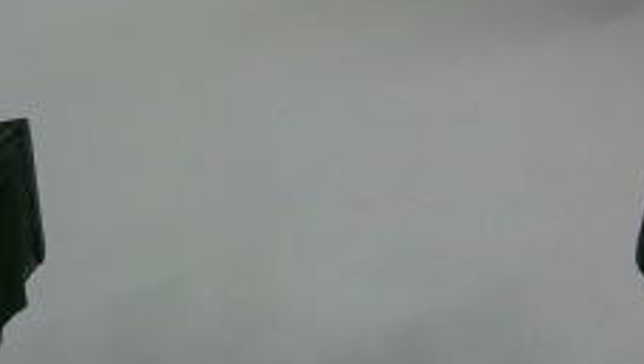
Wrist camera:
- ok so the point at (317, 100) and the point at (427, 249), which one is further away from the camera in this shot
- the point at (317, 100)
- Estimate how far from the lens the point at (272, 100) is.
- 247 mm
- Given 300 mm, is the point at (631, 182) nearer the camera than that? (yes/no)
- yes
